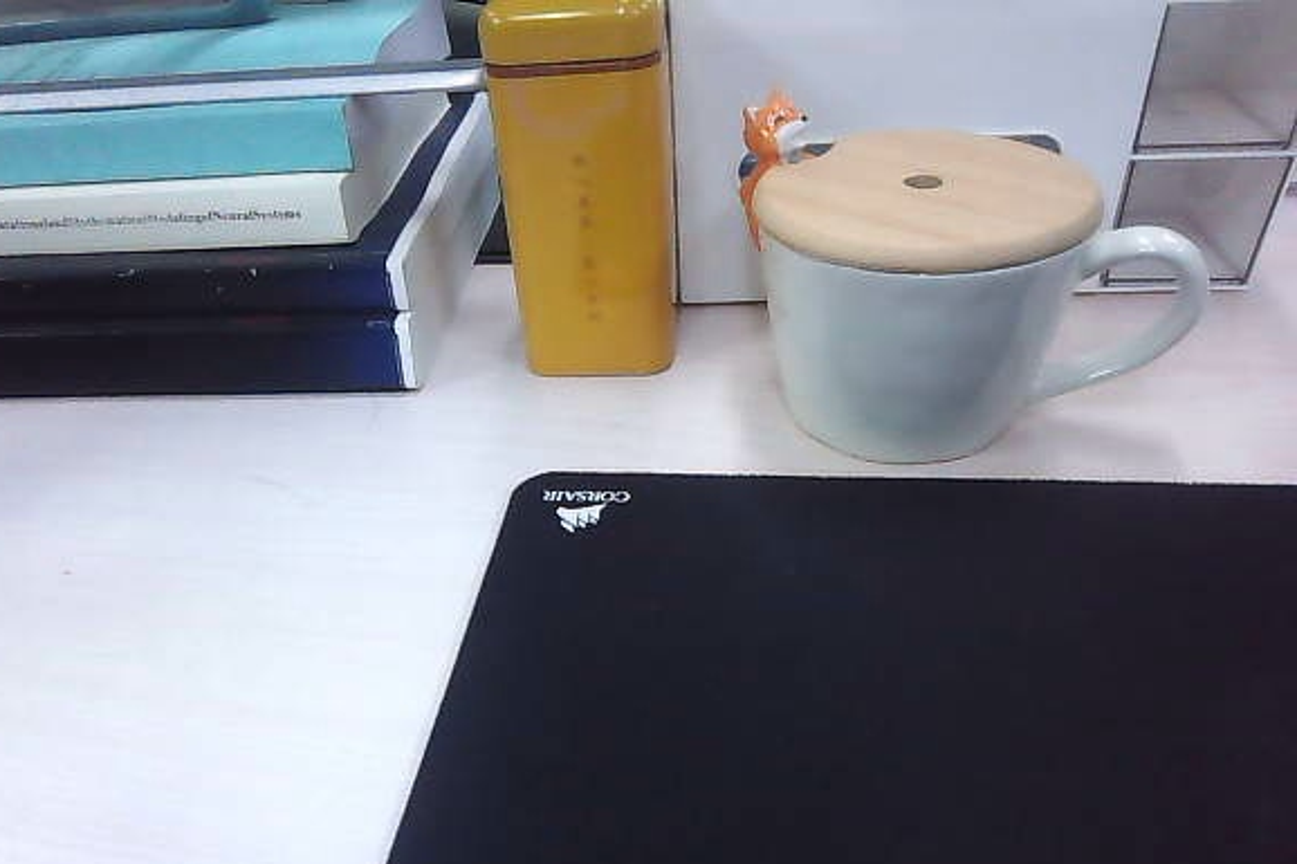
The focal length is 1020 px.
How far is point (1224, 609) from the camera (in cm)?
26.8
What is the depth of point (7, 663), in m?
0.322
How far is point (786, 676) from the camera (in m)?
0.269
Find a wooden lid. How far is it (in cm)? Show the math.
Position in the image: (896, 200)
Edge pixels: (755, 201), (1100, 201)
Apparent size = 1100 − 755 = 345 px
Physical size ≈ 10.0 cm
Distance = focal length × physical size ÷ apparent size = 1020 × 10.0 ÷ 345 = 29.6 cm
